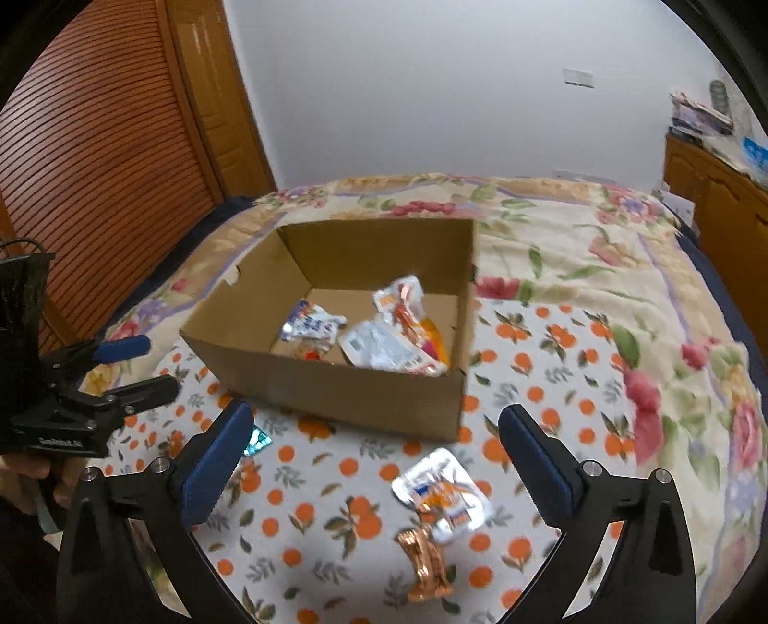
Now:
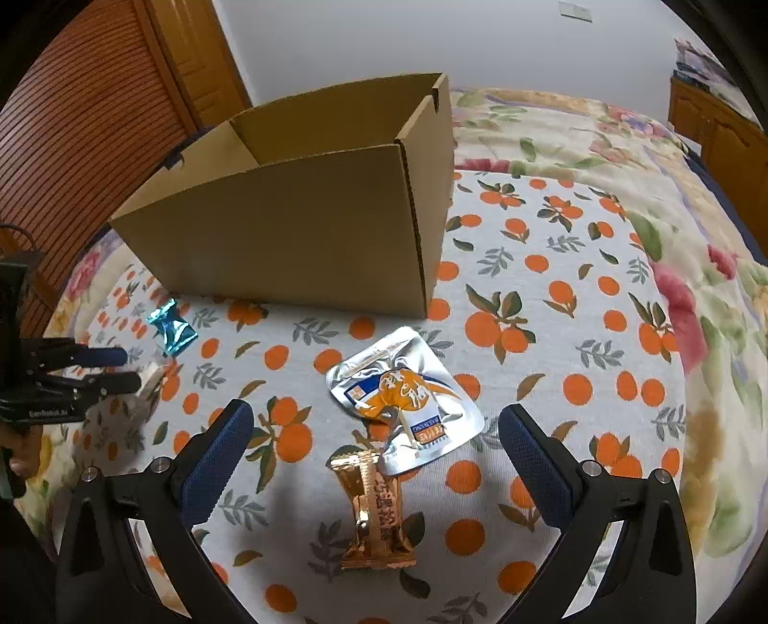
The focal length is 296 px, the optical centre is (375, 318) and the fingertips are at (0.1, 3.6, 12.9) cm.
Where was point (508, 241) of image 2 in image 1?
[516, 376]
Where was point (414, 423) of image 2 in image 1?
[451, 513]
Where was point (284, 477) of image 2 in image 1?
[362, 549]
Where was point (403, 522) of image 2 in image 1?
[445, 570]
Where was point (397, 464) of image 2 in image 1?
[441, 537]
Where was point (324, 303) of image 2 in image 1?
[381, 427]
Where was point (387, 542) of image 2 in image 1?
[436, 581]
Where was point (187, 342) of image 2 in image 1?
[263, 446]
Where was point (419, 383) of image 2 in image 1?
[454, 489]
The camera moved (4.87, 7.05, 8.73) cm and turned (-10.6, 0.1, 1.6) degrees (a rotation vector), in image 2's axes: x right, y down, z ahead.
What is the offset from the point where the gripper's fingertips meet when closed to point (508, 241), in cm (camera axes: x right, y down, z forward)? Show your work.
Same point in image 1: (516, 376)
Lens distortion: too large to triangulate
Estimated depth ≈ 23.2 cm
Right of the camera ≈ 11.5 cm
Down from the camera ≈ -6.6 cm
Offset = (right, down, depth) − fingertips = (11.5, -6.6, 23.2) − (0.1, 3.6, 12.9) = (11.4, -10.2, 10.3) cm
Would closing now pinch that exact spot? no
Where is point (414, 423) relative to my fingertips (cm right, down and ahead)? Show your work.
Same point in image 1: (451, 513)
Lens distortion: too large to triangulate
Estimated depth ≈ 14.9 cm
Right of the camera ≈ 2.0 cm
Down from the camera ≈ 5.5 cm
Offset = (right, down, depth) − fingertips = (2.0, 5.5, 14.9) − (0.1, 3.6, 12.9) = (1.9, 1.9, 2.0) cm
Would closing now pinch that exact spot? no
